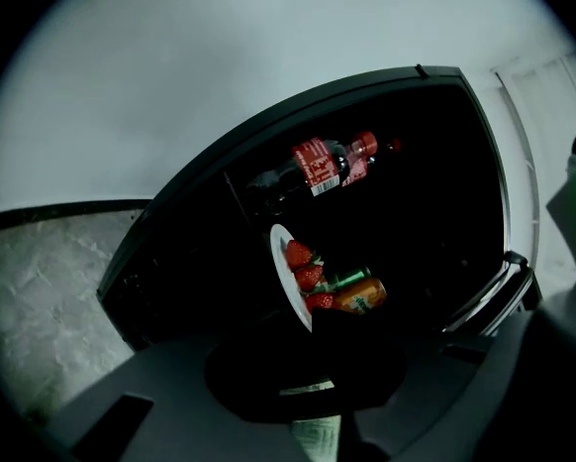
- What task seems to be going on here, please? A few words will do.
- Handling food and drinks
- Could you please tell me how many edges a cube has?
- 12 edges
- When you look at this picture and think about how far things are from the camera, which would you say is nearer, the can at x=360, y=295 or point x=322, y=108?
- point x=322, y=108
- How far is the cola bottle at x=326, y=162 from where the picture was taken? Use cm.
- 12.3cm
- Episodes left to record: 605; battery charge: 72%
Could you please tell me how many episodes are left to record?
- 605 episodes
- Work out how far the cola bottle at x=326, y=162 is from the can at x=360, y=295. Use cm.
- 21.0cm
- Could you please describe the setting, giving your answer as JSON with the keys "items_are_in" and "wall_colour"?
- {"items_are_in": "a dark, open, cabinet-like compartment", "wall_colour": "white"}
- Distance of point x=197, y=162 from the lens? Use cm.
- 12.7cm
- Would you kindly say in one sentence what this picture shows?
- A wide-angle view from a gripper shows cola bottles, a white plate of strawberries, and green and orange cans inside a dark open compartment.
